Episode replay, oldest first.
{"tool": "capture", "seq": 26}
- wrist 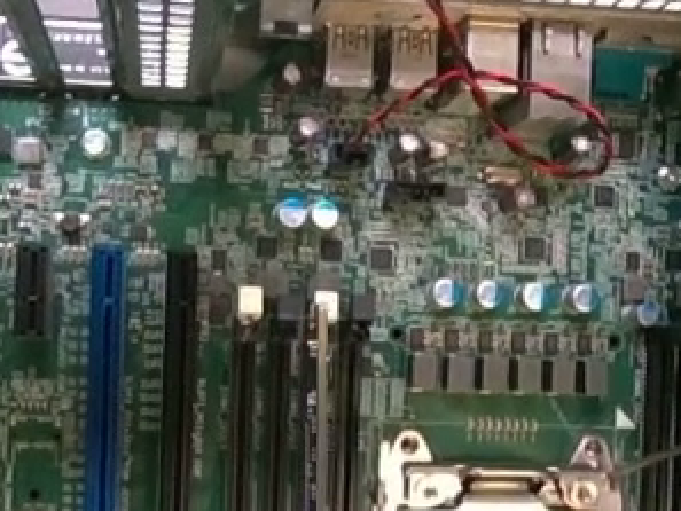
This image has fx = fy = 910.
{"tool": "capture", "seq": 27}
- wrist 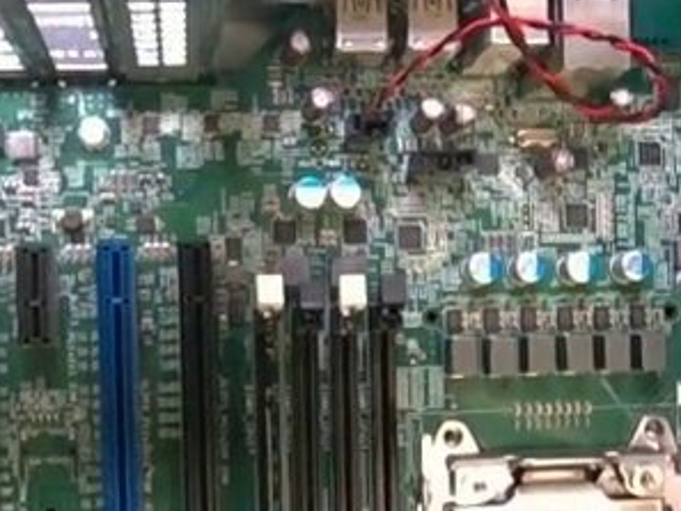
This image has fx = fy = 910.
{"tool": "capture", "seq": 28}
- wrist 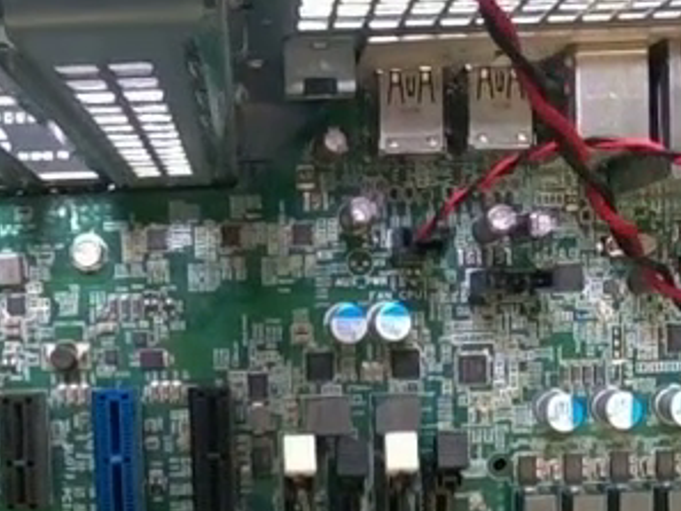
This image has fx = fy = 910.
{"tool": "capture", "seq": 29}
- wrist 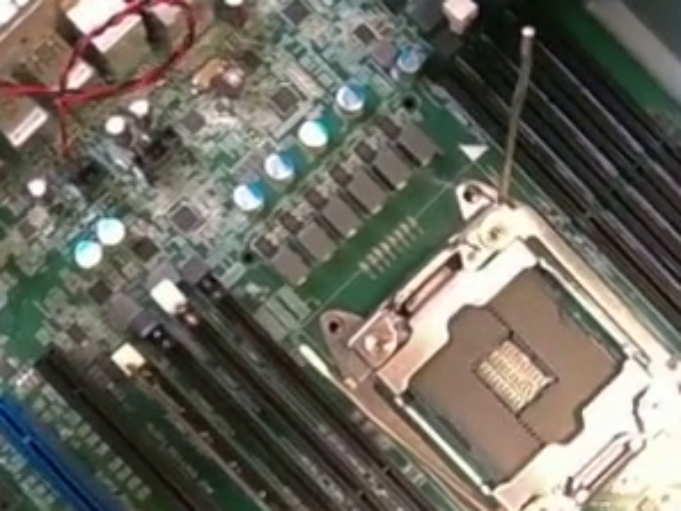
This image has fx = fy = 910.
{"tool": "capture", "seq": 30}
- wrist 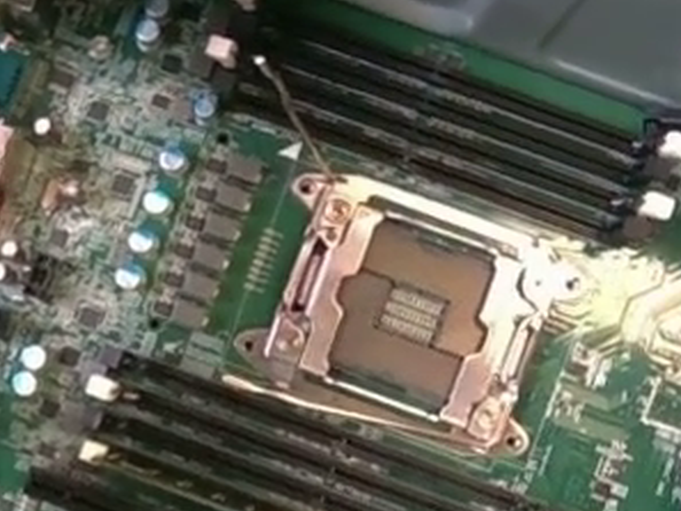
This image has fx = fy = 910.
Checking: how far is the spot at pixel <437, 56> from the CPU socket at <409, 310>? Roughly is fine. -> roughly 9 cm
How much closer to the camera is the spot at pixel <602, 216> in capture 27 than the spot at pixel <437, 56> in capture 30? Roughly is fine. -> 6 cm
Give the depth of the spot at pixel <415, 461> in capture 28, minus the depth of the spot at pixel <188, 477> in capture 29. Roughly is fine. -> -8 cm
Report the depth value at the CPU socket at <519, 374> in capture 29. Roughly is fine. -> roughly 27 cm
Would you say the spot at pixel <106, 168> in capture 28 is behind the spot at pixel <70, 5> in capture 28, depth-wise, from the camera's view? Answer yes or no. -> yes
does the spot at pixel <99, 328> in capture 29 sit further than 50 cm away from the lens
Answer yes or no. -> no
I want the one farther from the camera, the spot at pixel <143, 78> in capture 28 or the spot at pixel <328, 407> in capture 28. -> the spot at pixel <328, 407> in capture 28
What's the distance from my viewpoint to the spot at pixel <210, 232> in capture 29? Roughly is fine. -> roughly 27 cm
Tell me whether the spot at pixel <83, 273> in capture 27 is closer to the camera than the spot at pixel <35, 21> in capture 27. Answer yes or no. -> no
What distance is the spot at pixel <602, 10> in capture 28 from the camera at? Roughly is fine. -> roughly 16 cm
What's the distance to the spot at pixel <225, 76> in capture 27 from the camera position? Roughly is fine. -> roughly 24 cm
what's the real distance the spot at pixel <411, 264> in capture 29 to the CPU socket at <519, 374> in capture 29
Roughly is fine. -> roughly 5 cm
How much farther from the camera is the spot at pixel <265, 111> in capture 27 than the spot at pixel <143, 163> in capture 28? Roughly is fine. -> 7 cm
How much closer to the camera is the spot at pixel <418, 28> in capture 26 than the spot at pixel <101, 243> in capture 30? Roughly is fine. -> 4 cm
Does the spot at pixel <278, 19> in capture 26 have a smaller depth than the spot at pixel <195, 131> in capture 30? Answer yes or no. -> yes
